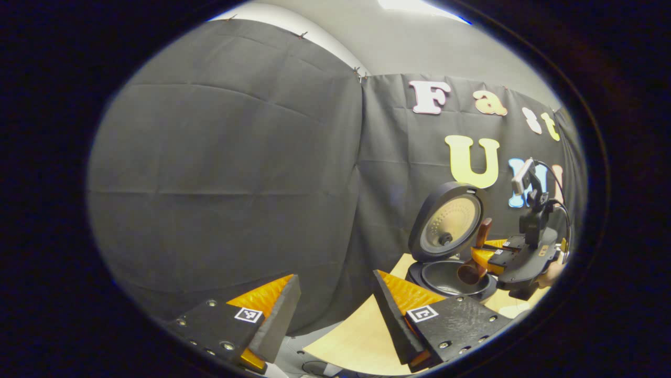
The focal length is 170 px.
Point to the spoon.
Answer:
(484,232)

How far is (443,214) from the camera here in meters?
0.378

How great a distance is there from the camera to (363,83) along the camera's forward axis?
3.657 feet

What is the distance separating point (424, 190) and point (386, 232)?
0.360m

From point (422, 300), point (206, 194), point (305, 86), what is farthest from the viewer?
point (305, 86)

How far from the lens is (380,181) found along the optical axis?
3.205 ft

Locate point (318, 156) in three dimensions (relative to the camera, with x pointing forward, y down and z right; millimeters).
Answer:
(789, -193, -80)

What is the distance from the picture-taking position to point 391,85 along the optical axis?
990mm

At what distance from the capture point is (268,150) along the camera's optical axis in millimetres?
579

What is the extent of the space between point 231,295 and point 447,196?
82.2 cm

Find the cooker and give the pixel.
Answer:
(451,275)

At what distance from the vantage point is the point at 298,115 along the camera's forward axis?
26.49 inches

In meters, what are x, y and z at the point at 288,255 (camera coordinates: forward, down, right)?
(0.660, 0.315, -0.204)

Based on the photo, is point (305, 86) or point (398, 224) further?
point (398, 224)

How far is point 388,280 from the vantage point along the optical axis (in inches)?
4.96

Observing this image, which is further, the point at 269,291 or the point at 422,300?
the point at 269,291

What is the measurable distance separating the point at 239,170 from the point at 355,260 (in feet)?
3.019

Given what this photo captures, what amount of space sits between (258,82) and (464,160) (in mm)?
1104

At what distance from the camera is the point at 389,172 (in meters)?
0.956
